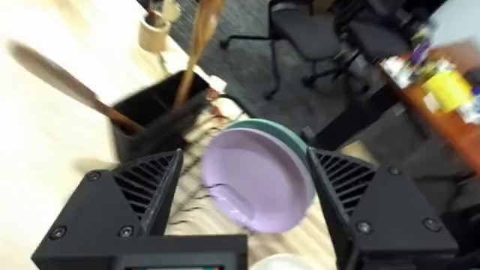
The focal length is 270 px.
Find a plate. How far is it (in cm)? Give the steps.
Position in the image: (254, 180)
Endpoints: (206, 152), (307, 207)
Size in pixels = sqrt((307 - 206)^2 + (207 - 152)^2) = 115 px
True size ≈ 17.5 cm
Depth = focal length * true size / size in pixels = 270 * 17.5 / 115 = 41.1 cm
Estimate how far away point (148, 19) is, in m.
0.556
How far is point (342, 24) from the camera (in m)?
2.175
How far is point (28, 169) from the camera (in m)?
0.381
